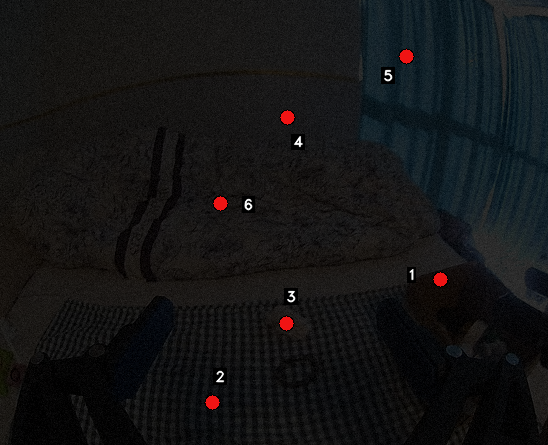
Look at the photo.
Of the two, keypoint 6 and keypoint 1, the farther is keypoint 6.
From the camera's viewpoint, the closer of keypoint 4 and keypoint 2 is keypoint 2.
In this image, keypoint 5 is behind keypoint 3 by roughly 0.682 meters.
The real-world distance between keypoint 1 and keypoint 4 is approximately 1.109 meters.
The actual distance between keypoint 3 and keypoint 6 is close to 0.516 meters.
